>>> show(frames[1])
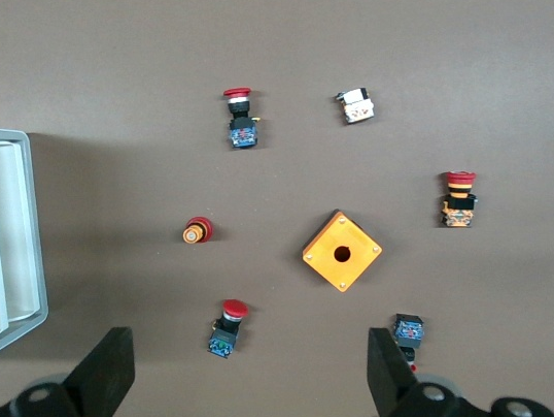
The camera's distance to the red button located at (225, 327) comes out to 57.6 cm.
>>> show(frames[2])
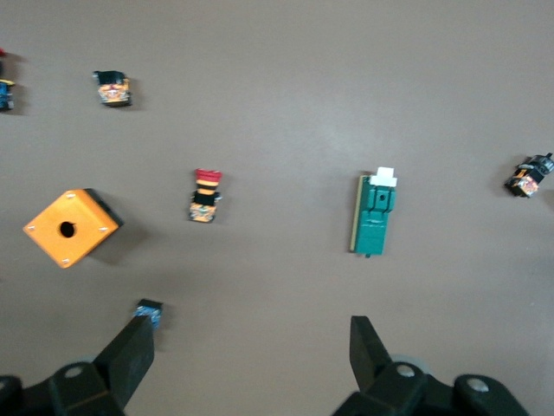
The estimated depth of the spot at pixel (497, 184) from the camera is 55.7 cm.
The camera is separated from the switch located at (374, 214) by 50.6 cm.
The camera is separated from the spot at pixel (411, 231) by 55.0 cm.
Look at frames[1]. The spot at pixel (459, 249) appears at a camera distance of 56.7 cm.
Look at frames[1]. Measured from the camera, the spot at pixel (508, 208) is 55.5 cm away.
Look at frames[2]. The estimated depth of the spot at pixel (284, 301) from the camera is 53.9 cm.
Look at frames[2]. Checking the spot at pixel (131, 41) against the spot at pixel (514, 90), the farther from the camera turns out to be the spot at pixel (514, 90).
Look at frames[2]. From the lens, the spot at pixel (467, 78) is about 53.0 cm away.
